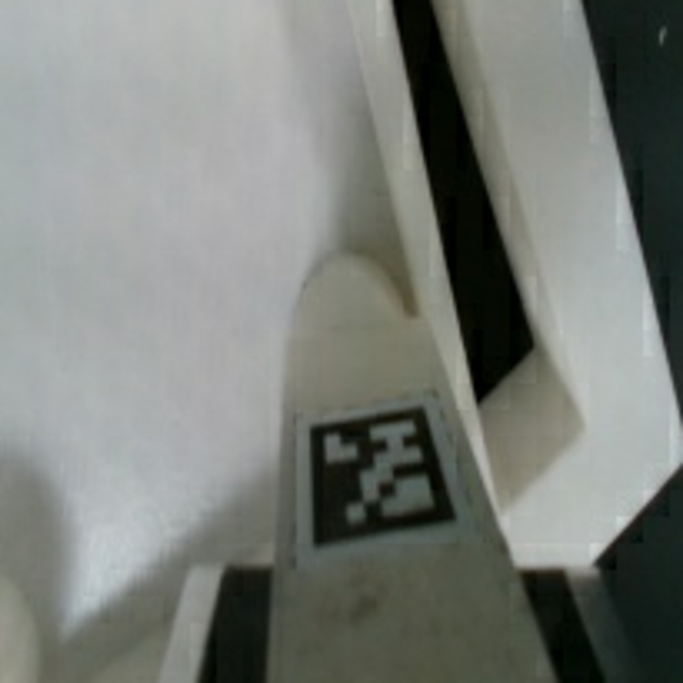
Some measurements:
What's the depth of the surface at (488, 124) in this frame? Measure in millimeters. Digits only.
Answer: 106
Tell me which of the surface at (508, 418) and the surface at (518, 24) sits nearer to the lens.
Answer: surface at (518, 24)
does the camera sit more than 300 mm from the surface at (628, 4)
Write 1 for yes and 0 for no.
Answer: 0
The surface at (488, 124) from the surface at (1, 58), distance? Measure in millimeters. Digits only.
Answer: 108
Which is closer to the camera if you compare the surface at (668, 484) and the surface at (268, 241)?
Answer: surface at (268, 241)
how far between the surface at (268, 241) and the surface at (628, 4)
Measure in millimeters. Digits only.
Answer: 96
